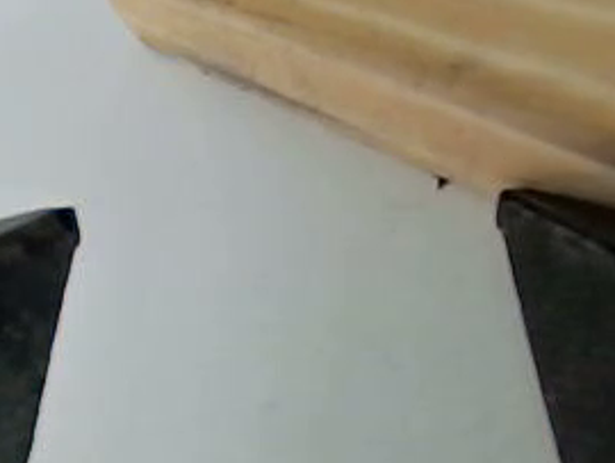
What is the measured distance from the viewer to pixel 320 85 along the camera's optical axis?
0.127m

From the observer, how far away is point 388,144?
0.418ft

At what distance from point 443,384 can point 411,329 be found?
10 millimetres

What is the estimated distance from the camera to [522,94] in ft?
0.292

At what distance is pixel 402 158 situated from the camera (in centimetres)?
12.8

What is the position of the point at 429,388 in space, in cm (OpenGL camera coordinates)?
(1.8, -2.3, -10.4)

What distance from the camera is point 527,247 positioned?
0.081 m

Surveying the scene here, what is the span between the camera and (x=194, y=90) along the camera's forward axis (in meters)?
0.176

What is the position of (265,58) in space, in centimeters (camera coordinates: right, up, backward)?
(-0.8, 3.5, -13.5)

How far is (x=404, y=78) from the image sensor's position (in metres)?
0.100

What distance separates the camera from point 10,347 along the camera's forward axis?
0.251 feet

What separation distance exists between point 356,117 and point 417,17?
2.9 centimetres

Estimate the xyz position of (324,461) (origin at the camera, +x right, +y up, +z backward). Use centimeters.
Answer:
(0.2, -3.5, -10.8)

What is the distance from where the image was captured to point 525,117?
0.290 feet

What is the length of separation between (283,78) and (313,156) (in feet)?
0.056
